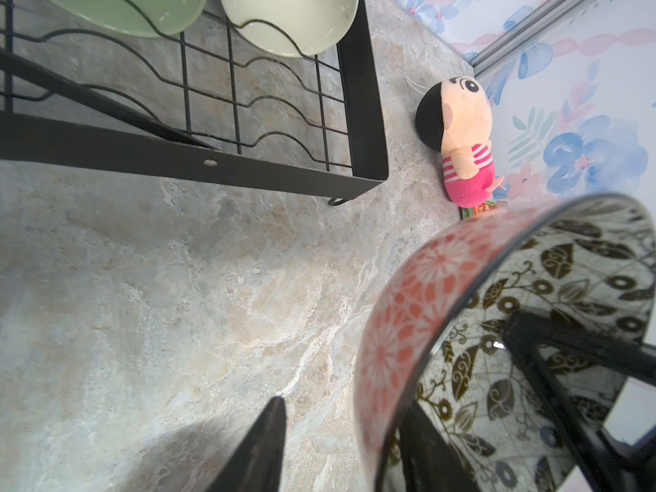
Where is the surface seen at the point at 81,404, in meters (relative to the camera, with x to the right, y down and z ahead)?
(-0.152, 0.092, 0.178)

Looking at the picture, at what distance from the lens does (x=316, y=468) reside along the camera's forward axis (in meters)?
0.251

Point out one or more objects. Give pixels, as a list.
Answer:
- red outer wall (415, 288)

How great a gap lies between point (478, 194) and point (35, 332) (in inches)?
18.59

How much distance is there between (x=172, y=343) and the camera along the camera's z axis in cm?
20.8

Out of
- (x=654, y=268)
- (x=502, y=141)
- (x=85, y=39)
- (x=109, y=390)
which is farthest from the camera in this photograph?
(x=502, y=141)

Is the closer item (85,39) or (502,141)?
(85,39)

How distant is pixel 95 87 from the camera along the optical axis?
20.8 cm

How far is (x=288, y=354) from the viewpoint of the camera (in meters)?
0.255

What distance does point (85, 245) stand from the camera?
0.192 meters

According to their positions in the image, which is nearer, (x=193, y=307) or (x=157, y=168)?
(x=157, y=168)

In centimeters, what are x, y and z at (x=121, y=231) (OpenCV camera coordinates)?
(-14.5, -0.9, 20.4)

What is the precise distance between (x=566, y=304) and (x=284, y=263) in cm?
21.1

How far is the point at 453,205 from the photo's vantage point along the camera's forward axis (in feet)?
1.477

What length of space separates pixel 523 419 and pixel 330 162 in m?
0.262

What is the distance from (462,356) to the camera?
0.455 ft

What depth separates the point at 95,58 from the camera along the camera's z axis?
0.694 feet

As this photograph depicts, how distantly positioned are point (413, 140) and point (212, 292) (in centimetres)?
34.9
